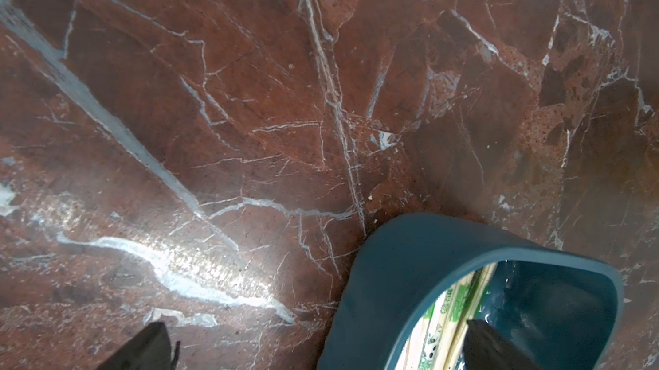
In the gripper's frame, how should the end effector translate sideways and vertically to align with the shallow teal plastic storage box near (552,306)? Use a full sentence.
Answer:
To line the gripper up with the shallow teal plastic storage box near (552,306) in its own frame, it should move 16.3 cm to the right and 8.4 cm down.
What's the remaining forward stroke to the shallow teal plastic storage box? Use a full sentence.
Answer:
Moving straight along its axis, the tool tip reaches the level of the shallow teal plastic storage box after 8.0 cm.
